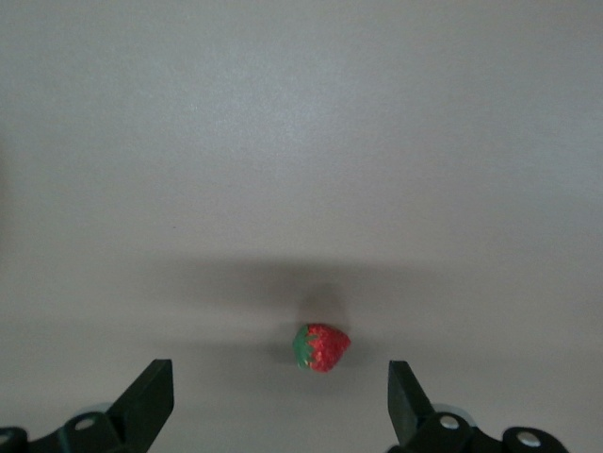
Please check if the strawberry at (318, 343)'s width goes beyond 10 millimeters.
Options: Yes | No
Yes
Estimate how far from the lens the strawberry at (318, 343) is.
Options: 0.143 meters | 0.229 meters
0.229 meters
